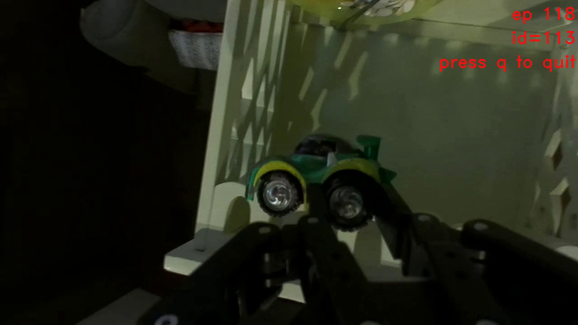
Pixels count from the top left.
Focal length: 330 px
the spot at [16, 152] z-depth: 6 feet
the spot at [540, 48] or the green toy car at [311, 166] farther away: The spot at [540, 48]
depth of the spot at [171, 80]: 7 feet
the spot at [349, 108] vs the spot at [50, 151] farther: The spot at [50, 151]
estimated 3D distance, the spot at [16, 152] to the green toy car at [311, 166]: 7 feet
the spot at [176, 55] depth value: 6 feet
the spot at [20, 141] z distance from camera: 6 feet
